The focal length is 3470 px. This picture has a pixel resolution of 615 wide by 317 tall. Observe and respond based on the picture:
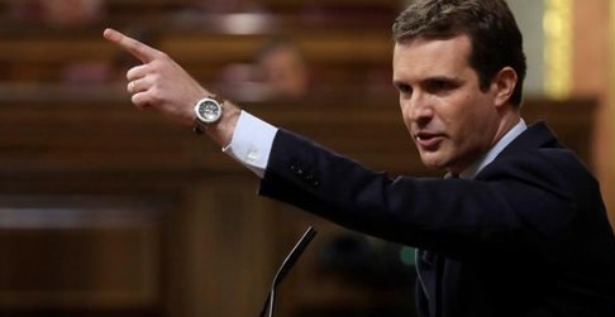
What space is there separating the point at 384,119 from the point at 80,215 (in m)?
1.31

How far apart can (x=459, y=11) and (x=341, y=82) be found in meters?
14.7

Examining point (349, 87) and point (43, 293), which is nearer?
point (43, 293)

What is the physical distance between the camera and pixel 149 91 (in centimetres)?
499

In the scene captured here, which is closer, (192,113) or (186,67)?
(192,113)

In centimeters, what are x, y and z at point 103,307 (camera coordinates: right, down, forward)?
(-80, 58, 1356)

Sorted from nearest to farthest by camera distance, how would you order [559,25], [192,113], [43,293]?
[192,113] → [43,293] → [559,25]

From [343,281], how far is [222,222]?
0.53 metres

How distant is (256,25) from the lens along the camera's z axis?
62.1ft

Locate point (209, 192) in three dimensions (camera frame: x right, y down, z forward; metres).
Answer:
(-0.39, 0.13, 13.71)

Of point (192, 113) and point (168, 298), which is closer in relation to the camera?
point (192, 113)

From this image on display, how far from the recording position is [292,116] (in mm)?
13899

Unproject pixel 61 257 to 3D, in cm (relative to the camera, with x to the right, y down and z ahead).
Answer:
(-96, 39, 1355)

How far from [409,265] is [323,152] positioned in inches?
327

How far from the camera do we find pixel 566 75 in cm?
1608

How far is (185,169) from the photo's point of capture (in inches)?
541

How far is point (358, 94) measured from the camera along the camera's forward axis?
556 inches

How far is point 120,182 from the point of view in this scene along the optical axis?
1376 centimetres

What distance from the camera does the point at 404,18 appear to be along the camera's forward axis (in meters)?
5.58

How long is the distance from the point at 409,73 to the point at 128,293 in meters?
8.21

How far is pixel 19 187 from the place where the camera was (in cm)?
1366

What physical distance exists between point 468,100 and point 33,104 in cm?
856

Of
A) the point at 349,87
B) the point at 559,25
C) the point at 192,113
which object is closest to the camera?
the point at 192,113
